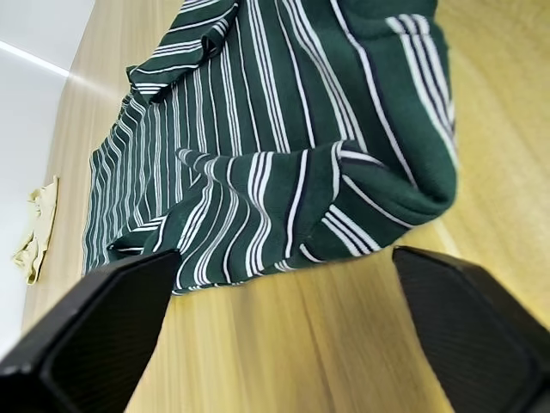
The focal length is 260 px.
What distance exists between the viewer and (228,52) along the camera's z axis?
0.697 feet

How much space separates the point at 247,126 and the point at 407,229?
0.123 metres

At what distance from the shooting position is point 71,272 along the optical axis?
0.391m

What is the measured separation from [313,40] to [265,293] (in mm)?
141

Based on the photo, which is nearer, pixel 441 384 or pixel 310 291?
pixel 441 384

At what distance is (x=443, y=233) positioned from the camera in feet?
0.325

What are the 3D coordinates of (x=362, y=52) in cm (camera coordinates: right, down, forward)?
(3.8, -7.8, 11.8)

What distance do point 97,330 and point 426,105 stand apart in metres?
0.128

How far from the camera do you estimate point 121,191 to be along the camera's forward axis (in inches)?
12.59

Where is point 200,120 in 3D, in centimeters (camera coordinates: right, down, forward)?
(-6.7, -8.8, 22.3)

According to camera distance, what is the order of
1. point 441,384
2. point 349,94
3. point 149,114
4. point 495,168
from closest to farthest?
point 441,384 → point 495,168 → point 349,94 → point 149,114

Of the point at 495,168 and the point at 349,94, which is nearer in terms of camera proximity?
the point at 495,168

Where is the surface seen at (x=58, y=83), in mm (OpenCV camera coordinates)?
(-683, -432, 796)

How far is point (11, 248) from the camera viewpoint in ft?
1.984

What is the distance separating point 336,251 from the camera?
0.391 feet

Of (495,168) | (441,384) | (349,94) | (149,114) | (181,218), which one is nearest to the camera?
(441,384)

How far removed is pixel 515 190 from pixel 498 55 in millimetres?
53

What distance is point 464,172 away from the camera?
0.098m

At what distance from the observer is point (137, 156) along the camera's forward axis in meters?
0.304

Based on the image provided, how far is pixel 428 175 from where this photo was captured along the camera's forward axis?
0.327ft

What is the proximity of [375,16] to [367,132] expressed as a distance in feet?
0.171

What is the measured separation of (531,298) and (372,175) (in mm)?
64
